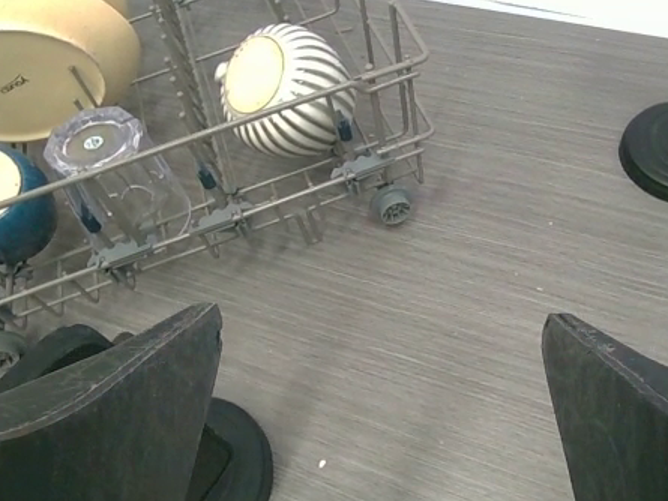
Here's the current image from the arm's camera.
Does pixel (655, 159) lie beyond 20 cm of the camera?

Yes

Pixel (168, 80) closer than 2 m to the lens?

Yes

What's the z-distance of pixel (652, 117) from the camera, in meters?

0.49 m

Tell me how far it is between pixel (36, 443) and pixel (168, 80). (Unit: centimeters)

62 cm

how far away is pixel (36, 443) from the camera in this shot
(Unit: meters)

0.08 m

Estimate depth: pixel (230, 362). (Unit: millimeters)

451 mm

